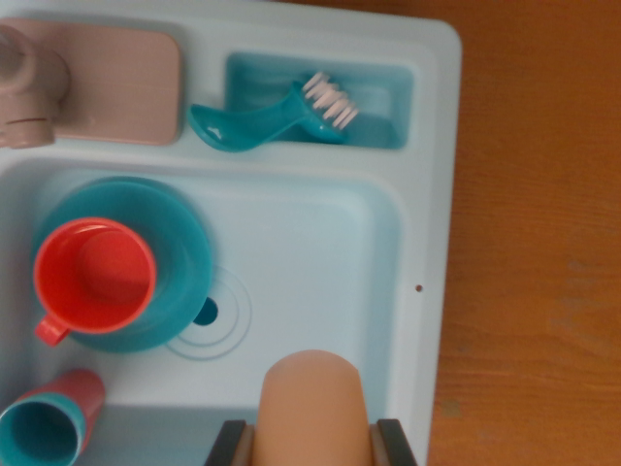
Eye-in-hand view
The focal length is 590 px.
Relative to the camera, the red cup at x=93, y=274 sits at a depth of 341 millimetres.
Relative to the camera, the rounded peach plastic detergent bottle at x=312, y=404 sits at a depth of 144 millimetres.
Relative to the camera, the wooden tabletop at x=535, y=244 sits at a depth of 407 millimetres.
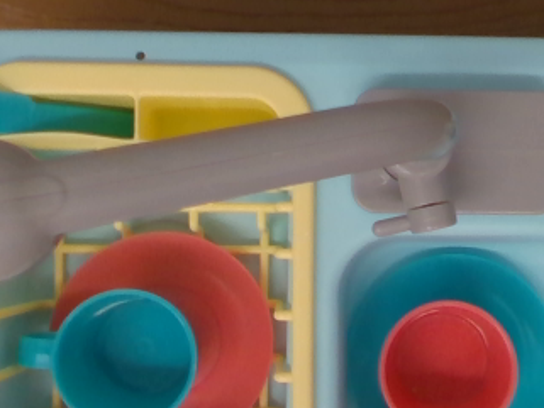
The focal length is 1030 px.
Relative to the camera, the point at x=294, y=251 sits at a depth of 413 millimetres.
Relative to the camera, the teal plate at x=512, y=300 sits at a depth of 463 millimetres.
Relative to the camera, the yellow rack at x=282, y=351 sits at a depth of 455 millimetres.
